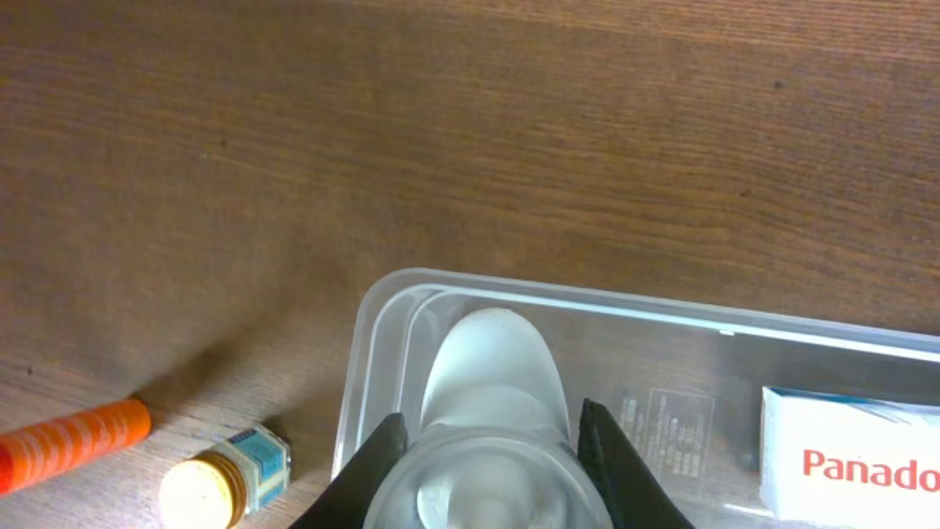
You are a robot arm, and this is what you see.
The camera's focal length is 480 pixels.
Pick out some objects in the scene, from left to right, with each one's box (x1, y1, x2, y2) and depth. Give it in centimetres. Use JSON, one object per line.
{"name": "orange tube", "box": [0, 398, 151, 495], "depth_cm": 22.1}
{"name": "small jar with yellow lid", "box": [159, 426, 289, 529], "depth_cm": 21.7}
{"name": "clear plastic container", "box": [333, 269, 940, 528], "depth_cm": 22.8}
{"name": "white Panadol box", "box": [761, 388, 940, 529], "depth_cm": 18.3}

